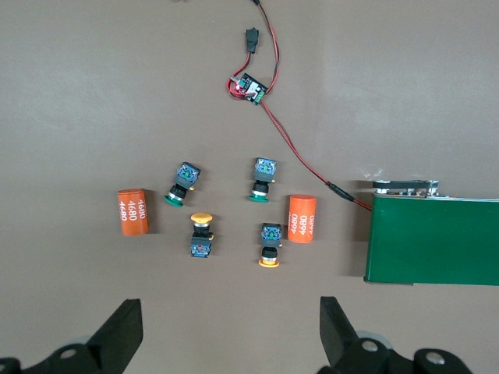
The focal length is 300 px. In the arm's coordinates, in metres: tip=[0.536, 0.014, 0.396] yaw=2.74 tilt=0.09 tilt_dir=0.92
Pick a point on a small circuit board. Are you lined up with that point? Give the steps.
Small circuit board: at (249, 86)
Spot straight below the gripper: (251, 184)
Error right in the picture ≈ 0.000 m
Error up in the picture ≈ 0.176 m
Picture right, in the arm's axes = (cos(yaw), sin(yaw)) = (cos(2.74), sin(2.74)) = (-0.920, 0.391)
Picture up, in the arm's axes = (-sin(yaw), cos(yaw)) = (-0.391, -0.920)
Move = error right × picture right + error up × picture up = 0.000 × (-0.920, 0.391) + 0.176 × (-0.391, -0.920) = (-0.069, -0.162) m
Target = tip + move = (0.536, 0.014) + (-0.069, -0.162) = (0.467, -0.148) m
Distance to move = √((-0.069)² + (-0.162)²) = 0.176 m
Lined up (within 0.02 m)? 0.176 ≥ 0.02, so no
